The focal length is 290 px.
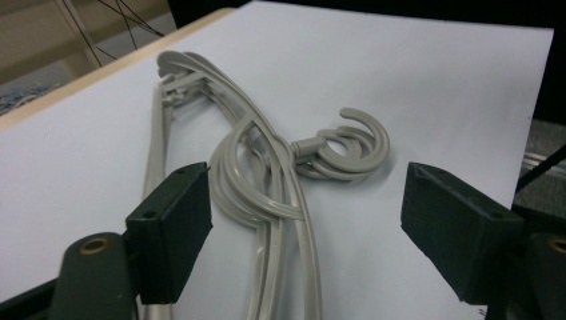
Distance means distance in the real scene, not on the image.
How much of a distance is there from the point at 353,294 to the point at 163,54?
1.090 feet

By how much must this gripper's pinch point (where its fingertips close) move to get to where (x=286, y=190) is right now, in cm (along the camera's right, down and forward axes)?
(-0.7, 1.6, 10.7)

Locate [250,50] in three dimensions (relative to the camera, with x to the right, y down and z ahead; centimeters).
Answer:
(-4.7, -16.5, 43.3)

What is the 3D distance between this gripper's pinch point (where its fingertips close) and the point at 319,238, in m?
0.100

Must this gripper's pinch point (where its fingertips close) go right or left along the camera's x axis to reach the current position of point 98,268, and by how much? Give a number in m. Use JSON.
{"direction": "left", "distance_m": 0.047}

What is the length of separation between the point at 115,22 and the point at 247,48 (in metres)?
1.386

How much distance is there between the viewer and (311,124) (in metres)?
0.290

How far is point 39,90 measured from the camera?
157.9cm

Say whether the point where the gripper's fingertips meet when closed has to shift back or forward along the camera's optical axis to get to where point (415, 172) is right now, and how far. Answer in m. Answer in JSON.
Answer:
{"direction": "back", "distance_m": 0.019}

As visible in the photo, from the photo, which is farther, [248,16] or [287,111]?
[248,16]

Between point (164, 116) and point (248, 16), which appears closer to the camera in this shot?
point (164, 116)

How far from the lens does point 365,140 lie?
257 millimetres

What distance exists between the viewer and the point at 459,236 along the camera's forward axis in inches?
2.92

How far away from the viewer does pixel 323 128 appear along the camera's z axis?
0.930 feet

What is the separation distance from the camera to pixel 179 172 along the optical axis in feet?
0.307

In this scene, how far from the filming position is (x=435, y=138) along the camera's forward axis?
0.851 ft

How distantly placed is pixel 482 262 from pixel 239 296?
0.144 meters

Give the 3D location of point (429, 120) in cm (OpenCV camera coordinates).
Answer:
(14.2, -3.7, 27.7)

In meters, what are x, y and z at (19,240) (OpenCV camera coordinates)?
(-0.201, 0.062, 0.220)

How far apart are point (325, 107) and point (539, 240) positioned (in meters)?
0.258

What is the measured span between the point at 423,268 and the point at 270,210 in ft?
0.336

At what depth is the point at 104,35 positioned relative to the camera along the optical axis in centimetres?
144.4

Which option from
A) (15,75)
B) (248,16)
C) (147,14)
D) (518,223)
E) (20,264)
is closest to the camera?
(518,223)

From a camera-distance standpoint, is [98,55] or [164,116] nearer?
[164,116]

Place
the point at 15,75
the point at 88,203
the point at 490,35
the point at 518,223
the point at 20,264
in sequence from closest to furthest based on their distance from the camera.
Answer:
the point at 518,223 → the point at 20,264 → the point at 88,203 → the point at 490,35 → the point at 15,75

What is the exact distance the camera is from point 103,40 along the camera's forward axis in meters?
1.453

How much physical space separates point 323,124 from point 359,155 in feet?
0.190
